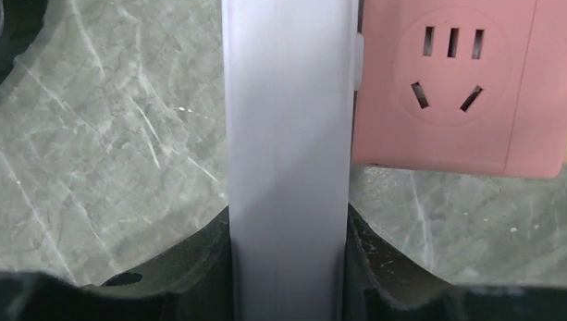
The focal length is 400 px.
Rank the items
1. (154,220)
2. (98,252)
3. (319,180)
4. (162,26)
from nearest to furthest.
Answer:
(319,180), (162,26), (154,220), (98,252)

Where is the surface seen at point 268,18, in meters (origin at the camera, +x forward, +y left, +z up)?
(0.089, 0.003, 0.032)

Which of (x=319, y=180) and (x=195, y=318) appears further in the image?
(x=319, y=180)

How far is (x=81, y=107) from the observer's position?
0.23m

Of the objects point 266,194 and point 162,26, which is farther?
point 162,26

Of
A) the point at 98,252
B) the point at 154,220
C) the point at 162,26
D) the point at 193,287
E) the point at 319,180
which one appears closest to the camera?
the point at 193,287

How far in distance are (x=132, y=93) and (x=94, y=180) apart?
2.54 inches

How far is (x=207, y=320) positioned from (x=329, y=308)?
3.7 centimetres

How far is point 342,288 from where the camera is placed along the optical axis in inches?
4.27

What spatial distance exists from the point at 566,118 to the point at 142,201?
215 millimetres

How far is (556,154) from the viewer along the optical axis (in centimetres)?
11.3

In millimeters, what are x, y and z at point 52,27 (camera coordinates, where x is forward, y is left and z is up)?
(209, 116, 67)

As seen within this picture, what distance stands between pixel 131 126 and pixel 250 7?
0.15 metres

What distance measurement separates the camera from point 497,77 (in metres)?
0.11

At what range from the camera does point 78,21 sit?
0.20m

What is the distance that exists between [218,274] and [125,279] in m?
0.02

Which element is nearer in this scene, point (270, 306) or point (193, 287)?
point (193, 287)

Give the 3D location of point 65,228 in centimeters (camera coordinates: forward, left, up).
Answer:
(26.6, 14.0, -4.3)

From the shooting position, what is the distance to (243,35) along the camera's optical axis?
0.09m

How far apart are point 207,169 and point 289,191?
13.1cm

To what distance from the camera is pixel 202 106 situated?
208 millimetres

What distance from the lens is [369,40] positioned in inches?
4.36

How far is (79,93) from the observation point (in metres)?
0.22
